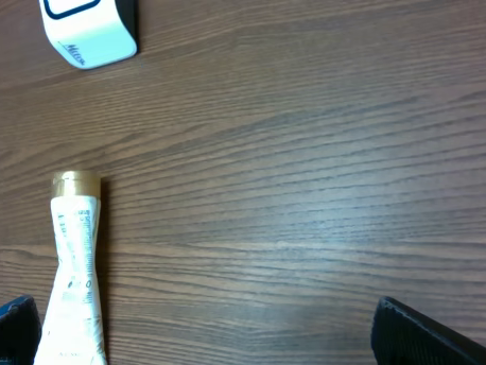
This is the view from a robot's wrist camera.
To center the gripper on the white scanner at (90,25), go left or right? left
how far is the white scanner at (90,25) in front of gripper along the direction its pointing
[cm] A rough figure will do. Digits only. 32
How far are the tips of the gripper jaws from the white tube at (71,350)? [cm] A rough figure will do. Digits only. 27
